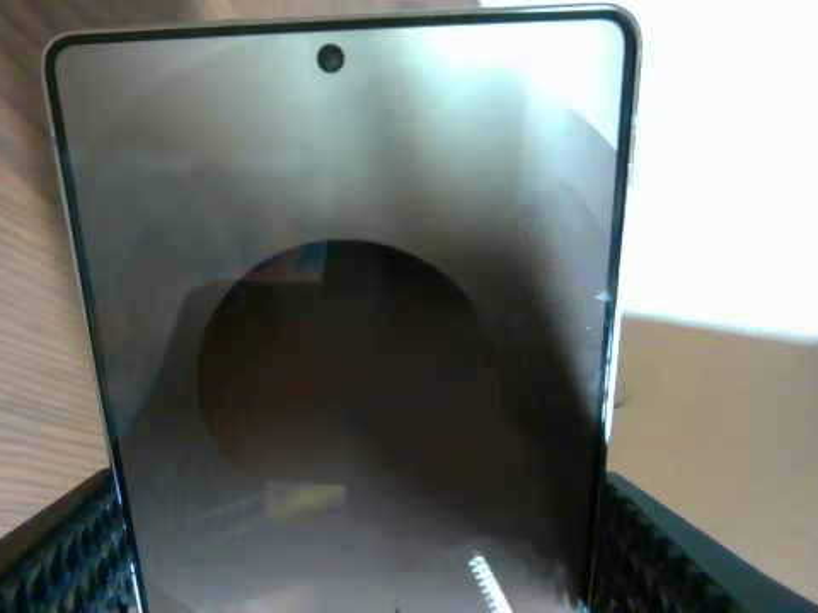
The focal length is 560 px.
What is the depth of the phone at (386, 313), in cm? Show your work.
Real span ≈ 7.7 cm
Opposite edges: (87, 323), (615, 306)
Span in pixels = √((615 - 87)² + (323 - 306)²) = 528 px
Depth = focal length × real span / span in pixels = 560 × 7.7 / 528 = 8.2 cm
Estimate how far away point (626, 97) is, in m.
0.072
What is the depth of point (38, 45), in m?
0.204
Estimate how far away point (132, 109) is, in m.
0.074
